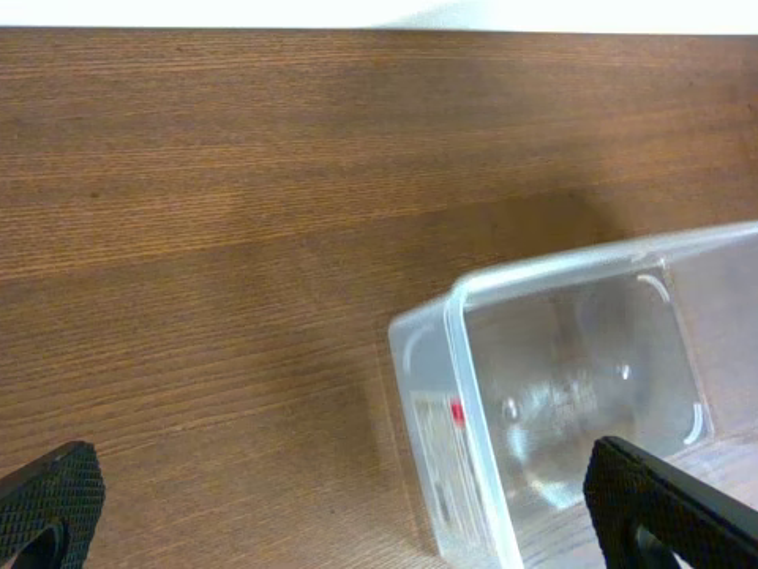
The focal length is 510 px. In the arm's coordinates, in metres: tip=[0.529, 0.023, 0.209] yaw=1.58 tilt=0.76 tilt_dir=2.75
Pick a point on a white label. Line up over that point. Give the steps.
White label: pixel (457, 511)
Where the gripper would land: (212, 424)
Offset right in the image ≈ 0.147 m
Offset up in the image ≈ -0.050 m
Image right, in the arm's axes = (cos(yaw), sin(yaw)) = (cos(1.58), sin(1.58)) = (-0.009, 1.000)
Image up, in the arm's axes = (-sin(yaw), cos(yaw)) = (-1.000, -0.009)
Move = offset right · image right + offset up · image up = 0.147 · (-0.009, 1.000) + (-0.050) · (-1.000, -0.009) = (0.049, 0.147) m
Target = tip + move = (0.529, 0.023) + (0.049, 0.147) = (0.578, 0.170) m
Length of the move = √(0.049² + 0.147²) = 0.155 m
Lined up before the move (within 0.02 m)? 0.155 ≥ 0.02, so no
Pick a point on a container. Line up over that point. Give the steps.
Container: pixel (656, 340)
Where the gripper would land: (212, 424)
Offset right in the image ≈ 0.354 m
Offset up in the image ≈ 0.067 m
Image right, in the arm's axes = (cos(yaw), sin(yaw)) = (cos(1.58), sin(1.58)) = (-0.009, 1.000)
Image up, in the arm's axes = (-sin(yaw), cos(yaw)) = (-1.000, -0.009)
Move = offset right · image right + offset up · image up = 0.354 · (-0.009, 1.000) + 0.067 · (-1.000, -0.009) = (-0.070, 0.353) m
Target = tip + move = (0.529, 0.023) + (-0.070, 0.353) = (0.459, 0.376) m
Length of the move = √((-0.070)² + 0.353²) = 0.360 m
Lined up before the move (within 0.02 m)? 0.360 ≥ 0.02, so no
